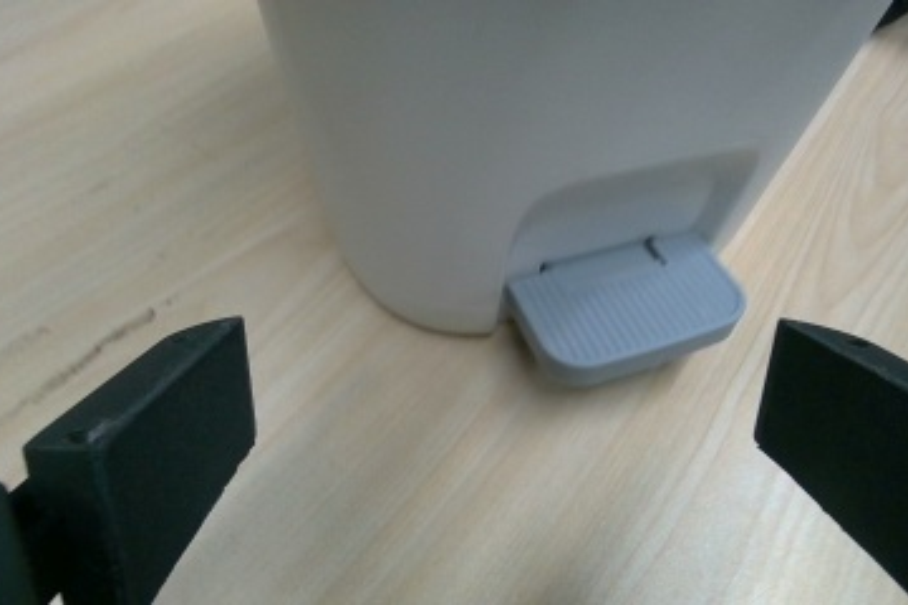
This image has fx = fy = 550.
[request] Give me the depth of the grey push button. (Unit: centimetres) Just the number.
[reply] 16.7
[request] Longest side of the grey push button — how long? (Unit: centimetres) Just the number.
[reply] 6.8
